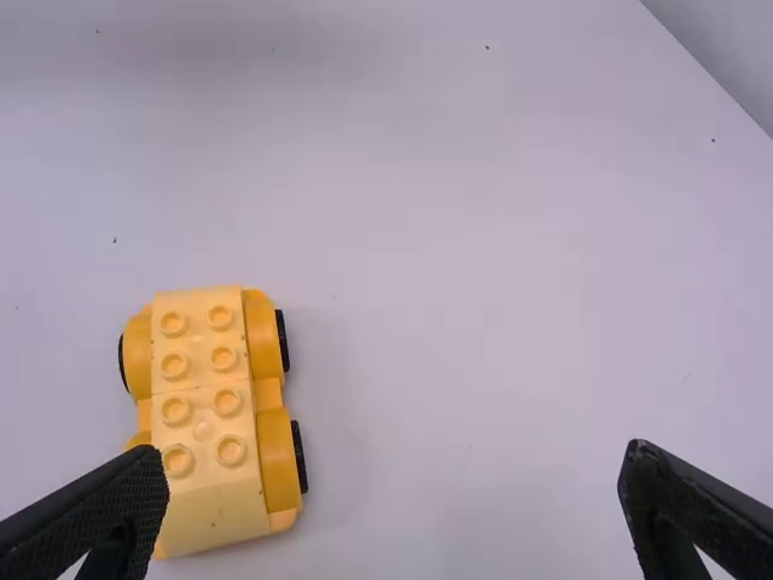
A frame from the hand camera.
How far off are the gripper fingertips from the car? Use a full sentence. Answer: The Euclidean distance from the gripper fingertips to the car is 0.083 m.
